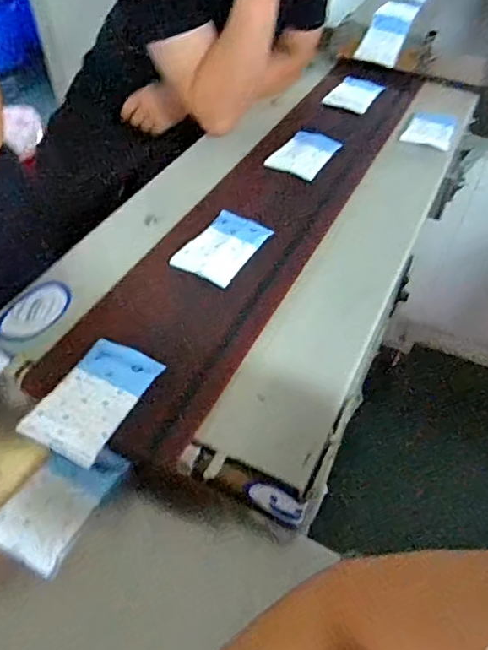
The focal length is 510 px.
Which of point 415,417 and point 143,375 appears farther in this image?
point 415,417

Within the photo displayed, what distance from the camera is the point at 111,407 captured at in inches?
21.11

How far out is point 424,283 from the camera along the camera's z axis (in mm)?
1743

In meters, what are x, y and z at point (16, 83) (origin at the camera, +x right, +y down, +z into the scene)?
(-0.681, -0.726, 1.566)

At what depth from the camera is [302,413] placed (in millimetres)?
545

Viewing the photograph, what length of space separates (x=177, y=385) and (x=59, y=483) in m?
0.165

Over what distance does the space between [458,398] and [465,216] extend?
0.548 m

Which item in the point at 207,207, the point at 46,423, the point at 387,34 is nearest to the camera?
the point at 46,423

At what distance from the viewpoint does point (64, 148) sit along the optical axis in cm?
109.7

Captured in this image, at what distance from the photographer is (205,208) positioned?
767mm

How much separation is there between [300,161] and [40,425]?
576 mm

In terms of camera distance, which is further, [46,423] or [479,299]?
[479,299]

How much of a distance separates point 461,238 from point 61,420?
4.191 ft

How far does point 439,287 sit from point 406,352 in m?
0.307

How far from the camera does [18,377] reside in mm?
580

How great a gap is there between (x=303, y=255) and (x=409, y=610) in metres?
0.447

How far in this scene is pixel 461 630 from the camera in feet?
0.983

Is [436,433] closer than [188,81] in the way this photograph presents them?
No

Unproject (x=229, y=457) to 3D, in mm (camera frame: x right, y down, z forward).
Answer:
(-14, 133, 522)

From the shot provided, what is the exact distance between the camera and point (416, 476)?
1595 mm

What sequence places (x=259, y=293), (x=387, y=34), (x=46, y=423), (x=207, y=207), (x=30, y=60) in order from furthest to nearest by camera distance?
(x=30, y=60) → (x=387, y=34) → (x=207, y=207) → (x=259, y=293) → (x=46, y=423)

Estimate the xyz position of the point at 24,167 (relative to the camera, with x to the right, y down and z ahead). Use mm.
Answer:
(-463, -334, 1104)

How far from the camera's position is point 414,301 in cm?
186.7
